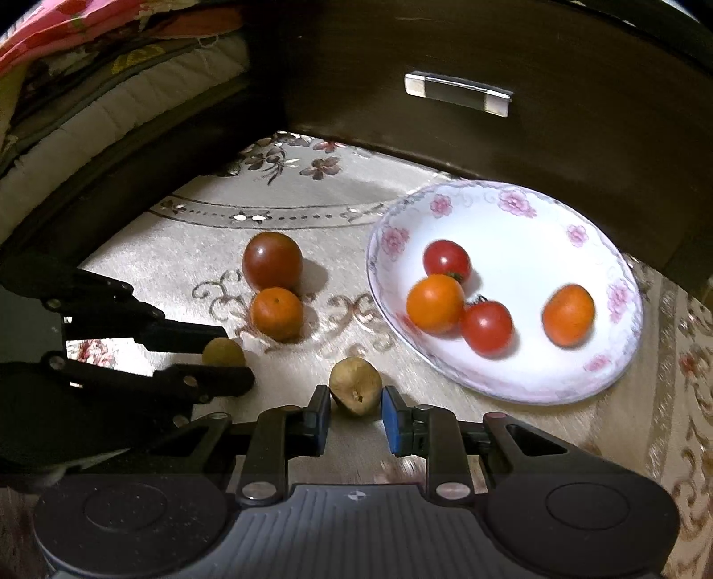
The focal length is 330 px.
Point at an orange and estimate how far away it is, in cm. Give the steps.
Location: (276, 313)
Opposite edges: (249, 307), (303, 320)
Size in the image = √((303 − 249)² + (320 − 307)²) = 56 px
Physical size ≈ 3.3 cm
Depth = focal length × physical size / size in the image = 330 × 3.3 / 56 = 19.4 cm
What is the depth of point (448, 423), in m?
0.087
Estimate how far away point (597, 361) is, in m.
0.145
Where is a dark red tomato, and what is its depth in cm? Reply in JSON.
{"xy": [272, 261], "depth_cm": 19.1}
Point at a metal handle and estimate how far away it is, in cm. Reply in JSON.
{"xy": [458, 94], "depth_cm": 20.7}
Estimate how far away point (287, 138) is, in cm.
35.3
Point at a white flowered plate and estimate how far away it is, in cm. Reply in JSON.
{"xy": [526, 209], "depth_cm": 22.5}
